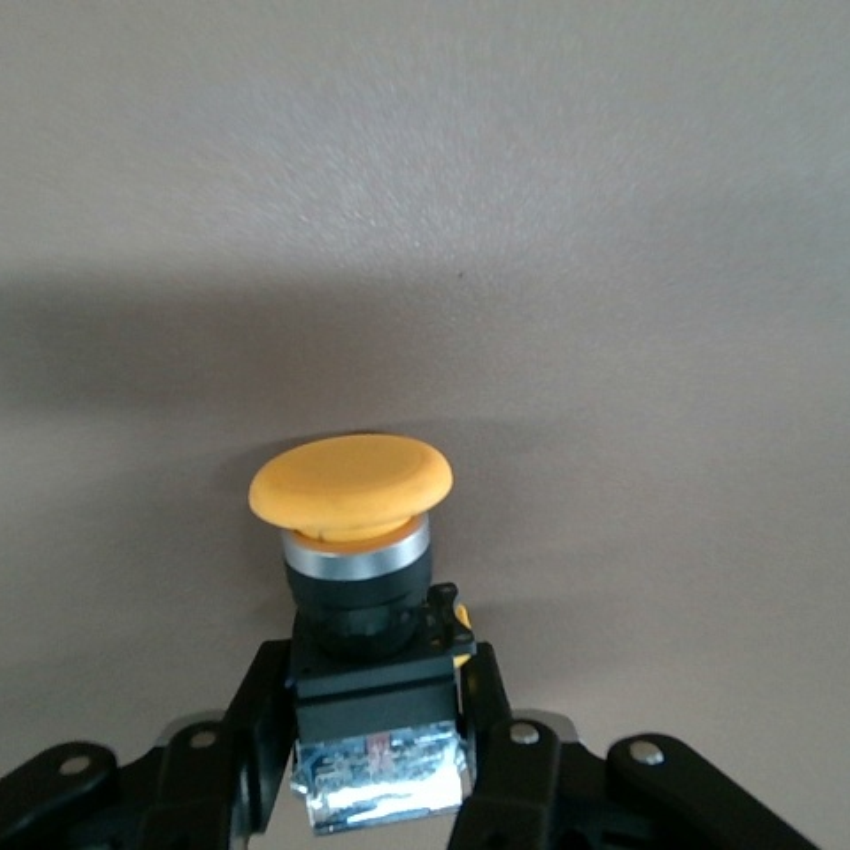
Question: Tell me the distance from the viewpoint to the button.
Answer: about 0.128m

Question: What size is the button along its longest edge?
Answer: about 0.039m

